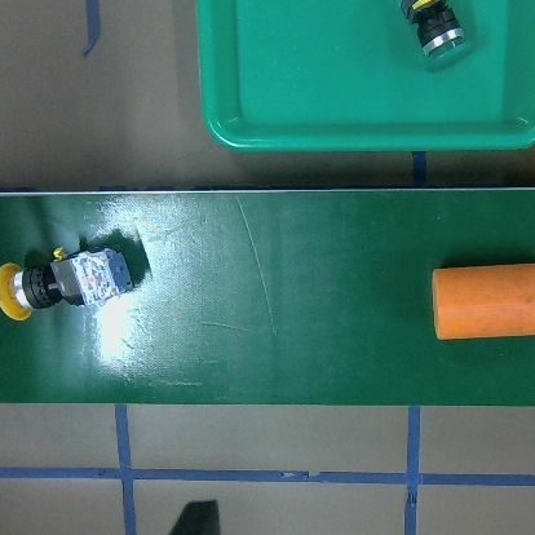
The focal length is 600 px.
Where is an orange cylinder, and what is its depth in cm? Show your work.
Location: (504, 300)
Endpoints: (500, 265), (504, 335)
Span in the image = √((504 - 500)² + (335 - 265)²) = 70 px
True span ≈ 4.5 cm
Depth = focal length · true span / span in the image = 600 · 4.5 / 70 = 38.6 cm
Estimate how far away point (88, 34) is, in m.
0.449
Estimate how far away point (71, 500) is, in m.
0.525
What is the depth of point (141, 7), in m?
0.444
